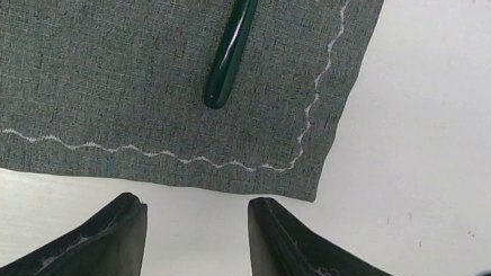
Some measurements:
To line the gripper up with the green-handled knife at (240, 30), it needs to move 2.3 cm right.
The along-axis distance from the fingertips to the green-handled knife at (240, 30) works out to 13.0 cm.
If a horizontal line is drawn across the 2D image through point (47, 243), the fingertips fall above it.
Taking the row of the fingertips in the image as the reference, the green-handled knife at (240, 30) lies above it.
